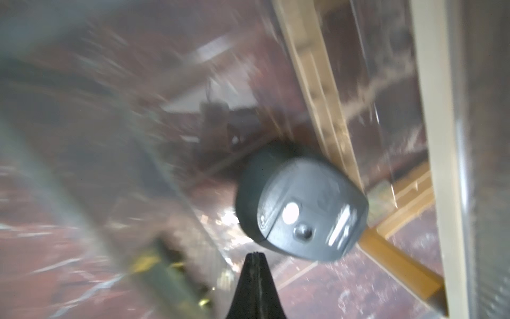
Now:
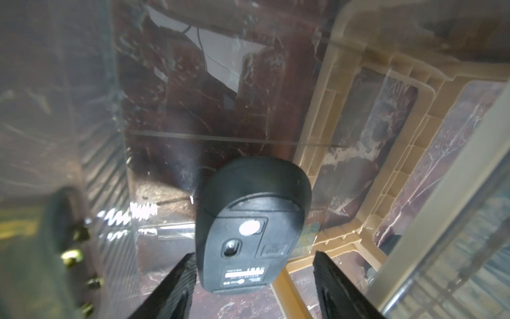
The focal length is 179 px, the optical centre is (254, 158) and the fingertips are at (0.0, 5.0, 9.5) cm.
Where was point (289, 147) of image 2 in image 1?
[305, 123]
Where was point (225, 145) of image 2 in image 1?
[251, 155]
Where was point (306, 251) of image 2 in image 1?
[391, 206]
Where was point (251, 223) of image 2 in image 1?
[287, 210]
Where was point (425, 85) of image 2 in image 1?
out of view
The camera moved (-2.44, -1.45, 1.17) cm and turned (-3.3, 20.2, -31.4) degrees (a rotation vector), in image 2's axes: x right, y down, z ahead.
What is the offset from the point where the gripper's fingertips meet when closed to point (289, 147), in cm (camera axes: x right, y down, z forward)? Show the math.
Same point in image 1: (305, 123)
Lens distortion: small
With the camera's turn undone = (305, 123) rotated by (3.3, -20.2, 31.4) degrees = (257, 129)
Parallax in x = 257 − 289 = -32 px
Pixels from centre = 257 − 254 = 3 px
Depth = (focal length × move right − pixels from centre × move ahead) ÷ parallax = (179 × (-2.44) − 3 × 1.17) ÷ (-32) = (-436.76 − 3.51) ÷ (-32) = -440.27 ÷ (-32) = 13.8 cm
Right of the camera = (x − centre x) × depth ÷ focal length = (289 − 254) × 13.8 ÷ 179 = 2.7 cm
Down from the camera = (y − centre y) × depth ÷ focal length = (147 − 158) × 13.8 ÷ 179 = -0.8 cm
From the fingertips = (right, down, depth) − fingertips = (2.7, -0.8, 13.8) − (0.0, 5.0, 9.5) = (2.7, -5.8, 4.3) cm
Between the fingers? no
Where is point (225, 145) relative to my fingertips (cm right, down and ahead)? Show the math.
Same point in image 1: (251, 155)
Lens distortion: small
With the camera's turn undone = (251, 155) rotated by (3.3, -20.2, 31.4) degrees = (193, 125)
Parallax in x = 193 − 225 = -32 px
Pixels from centre = 193 − 254 = -61 px
Depth = (focal length × move right − pixels from centre × move ahead) ÷ parallax = (179 × (-2.44) − (-61) × 1.17) ÷ (-32) = (-436.76 − (-71.37)) ÷ (-32) = -365.39 ÷ (-32) = 11.4 cm
Right of the camera = (x − centre x) × depth ÷ focal length = (225 − 254) × 11.4 ÷ 179 = -1.8 cm
Down from the camera = (y − centre y) × depth ÷ focal length = (145 − 158) × 11.4 ÷ 179 = -0.8 cm
From the fingertips = (right, down, depth) − fingertips = (-1.8, -0.8, 11.4) − (0.0, 5.0, 9.5) = (-1.8, -5.8, 1.9) cm
Between the fingers? no
